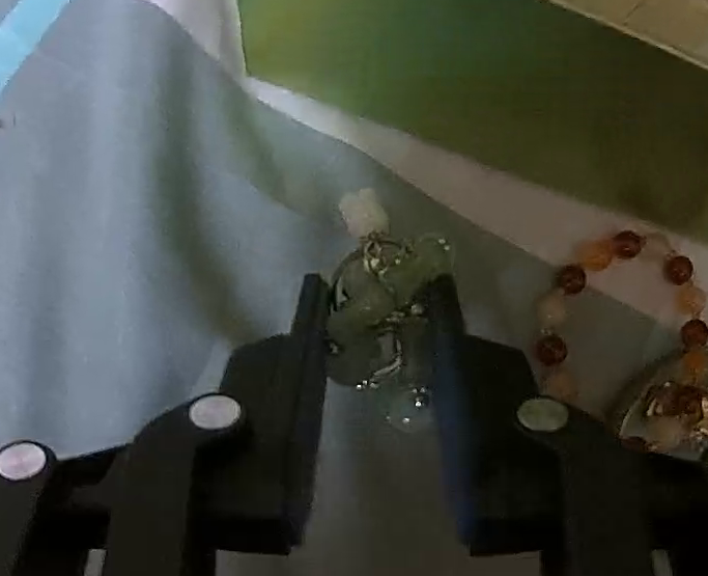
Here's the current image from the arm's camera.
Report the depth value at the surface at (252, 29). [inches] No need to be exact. Approximately 5 in
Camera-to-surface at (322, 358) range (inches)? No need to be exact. Approximately 4 in
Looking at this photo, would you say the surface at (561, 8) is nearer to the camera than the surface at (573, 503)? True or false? False
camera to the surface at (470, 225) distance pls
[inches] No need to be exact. Approximately 6 in
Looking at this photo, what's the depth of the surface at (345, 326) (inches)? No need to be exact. Approximately 5 in
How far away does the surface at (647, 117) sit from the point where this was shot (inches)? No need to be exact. Approximately 4 in
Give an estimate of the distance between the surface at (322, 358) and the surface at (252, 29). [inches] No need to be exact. Approximately 3 in
